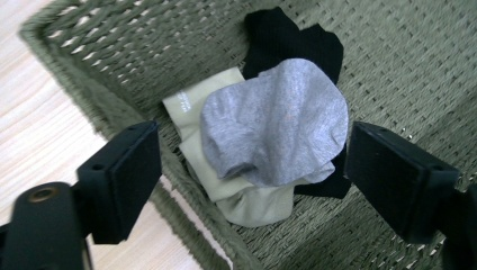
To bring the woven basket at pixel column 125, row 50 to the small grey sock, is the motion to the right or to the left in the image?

Right.

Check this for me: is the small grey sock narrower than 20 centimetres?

Yes.

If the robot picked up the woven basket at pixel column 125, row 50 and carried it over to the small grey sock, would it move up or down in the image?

Down.

